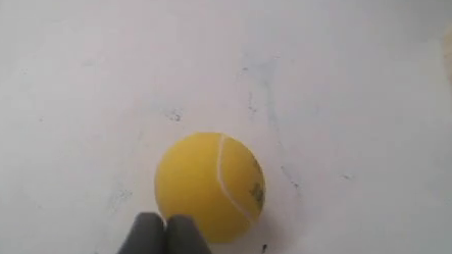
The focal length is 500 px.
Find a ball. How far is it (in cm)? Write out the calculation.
Pixel: (209, 185)
Edge pixels: (163, 158), (261, 211)
Apparent span = sqrt((261 - 163)^2 + (211 - 158)^2) = 111 px
Real span ≈ 5.9 cm
Depth = focal length * real span / apparent span = 500 * 5.9 / 111 = 26.6 cm
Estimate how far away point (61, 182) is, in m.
0.309
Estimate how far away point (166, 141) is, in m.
0.317
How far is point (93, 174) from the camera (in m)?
0.310
